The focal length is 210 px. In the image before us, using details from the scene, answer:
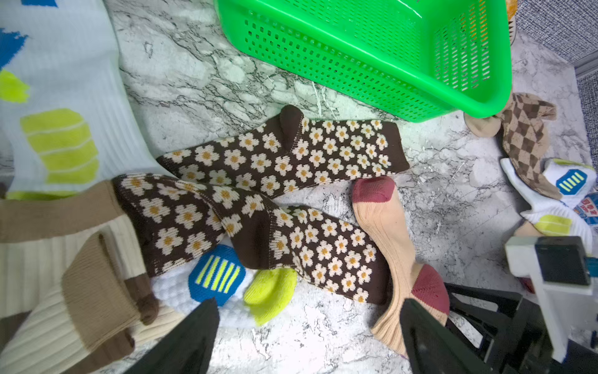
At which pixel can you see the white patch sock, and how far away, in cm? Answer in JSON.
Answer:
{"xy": [213, 275], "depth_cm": 17.7}

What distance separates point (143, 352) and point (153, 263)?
7.6cm

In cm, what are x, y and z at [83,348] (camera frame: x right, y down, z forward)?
(-15.0, 9.9, 14.0)

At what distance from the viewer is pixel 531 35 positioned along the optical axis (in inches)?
20.93

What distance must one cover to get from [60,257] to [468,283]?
445mm

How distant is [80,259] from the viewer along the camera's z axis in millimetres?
145

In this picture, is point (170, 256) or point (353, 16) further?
point (353, 16)

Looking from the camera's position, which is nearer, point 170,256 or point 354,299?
point 170,256

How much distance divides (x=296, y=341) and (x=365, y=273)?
3.96 inches

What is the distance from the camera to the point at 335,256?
235mm

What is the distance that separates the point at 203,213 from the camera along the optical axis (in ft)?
0.603

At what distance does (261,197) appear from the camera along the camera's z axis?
0.630ft

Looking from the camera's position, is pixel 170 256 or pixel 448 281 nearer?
pixel 170 256

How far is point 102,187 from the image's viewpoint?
151 millimetres

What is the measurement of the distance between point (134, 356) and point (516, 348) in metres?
0.337

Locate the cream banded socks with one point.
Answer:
(48, 259)

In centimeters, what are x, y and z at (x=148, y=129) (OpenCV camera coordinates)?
(-15.0, -5.5, 19.8)

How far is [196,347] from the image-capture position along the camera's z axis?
0.078 meters

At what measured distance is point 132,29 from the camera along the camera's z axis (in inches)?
8.17
